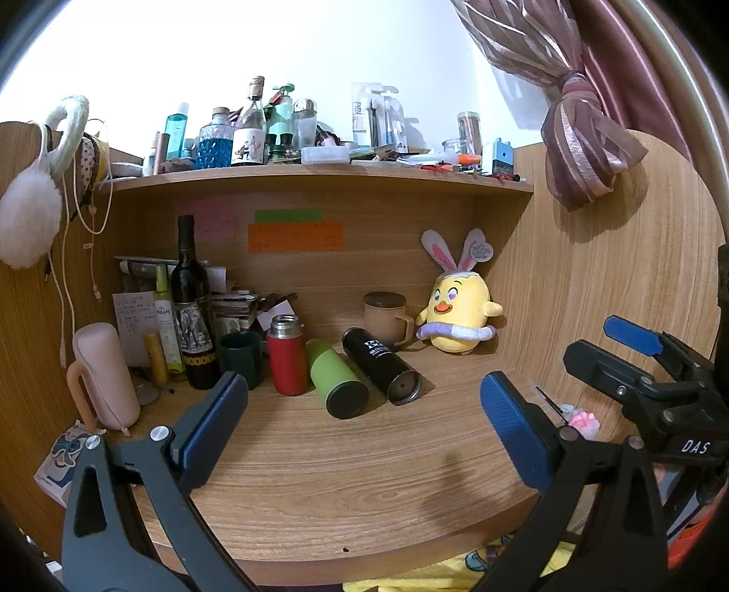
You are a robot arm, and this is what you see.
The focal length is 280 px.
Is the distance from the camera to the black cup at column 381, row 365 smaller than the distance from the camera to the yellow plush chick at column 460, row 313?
Yes

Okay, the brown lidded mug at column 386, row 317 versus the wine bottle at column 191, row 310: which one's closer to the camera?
wine bottle

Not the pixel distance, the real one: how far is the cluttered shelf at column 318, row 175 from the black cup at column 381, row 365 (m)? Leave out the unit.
0.302

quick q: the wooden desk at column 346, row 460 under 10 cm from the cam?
No

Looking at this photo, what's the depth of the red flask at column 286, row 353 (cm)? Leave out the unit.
40.7

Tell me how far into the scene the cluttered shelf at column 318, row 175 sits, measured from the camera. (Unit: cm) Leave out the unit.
35.9

